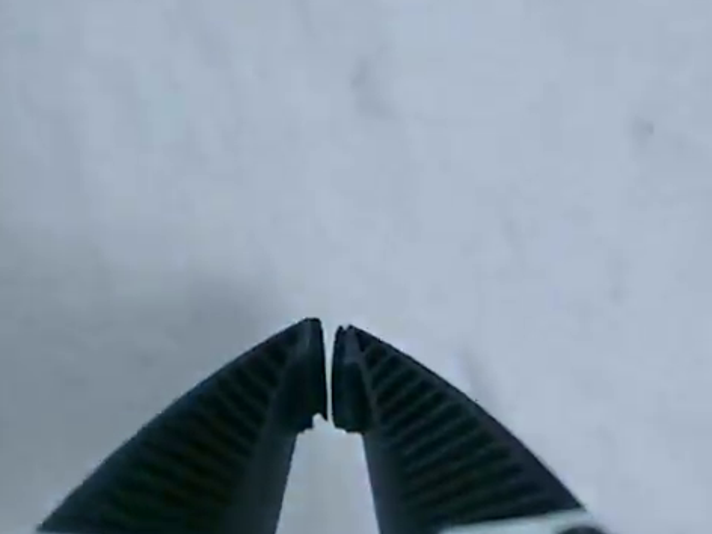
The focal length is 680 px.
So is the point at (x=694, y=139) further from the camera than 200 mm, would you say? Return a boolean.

False

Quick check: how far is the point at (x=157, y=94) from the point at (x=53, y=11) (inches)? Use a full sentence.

Taking depth into account, the point at (x=157, y=94) and the point at (x=53, y=11) are 1.1 in apart.

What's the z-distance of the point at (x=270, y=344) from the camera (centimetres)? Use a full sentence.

The camera is separated from the point at (x=270, y=344) by 12.2 cm.

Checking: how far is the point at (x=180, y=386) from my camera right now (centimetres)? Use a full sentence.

The depth of the point at (x=180, y=386) is 15.9 cm.

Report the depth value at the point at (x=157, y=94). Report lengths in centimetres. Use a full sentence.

The point at (x=157, y=94) is at a depth of 15.1 cm.

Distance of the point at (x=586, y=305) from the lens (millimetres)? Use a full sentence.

The camera sees the point at (x=586, y=305) at a depth of 162 mm.

